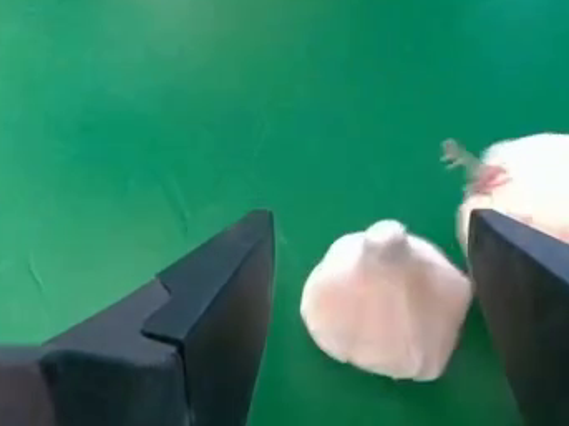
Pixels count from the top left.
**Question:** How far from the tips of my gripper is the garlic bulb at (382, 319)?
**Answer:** My estimate: 17 millimetres.

